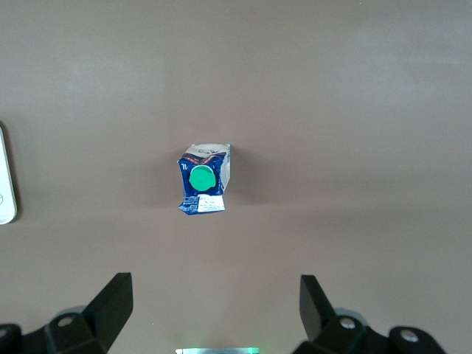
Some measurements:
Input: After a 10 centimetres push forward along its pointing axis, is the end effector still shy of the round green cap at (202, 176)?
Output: Yes
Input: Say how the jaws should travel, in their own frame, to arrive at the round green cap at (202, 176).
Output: 33 millimetres to the left, 37 millimetres up, 213 millimetres forward
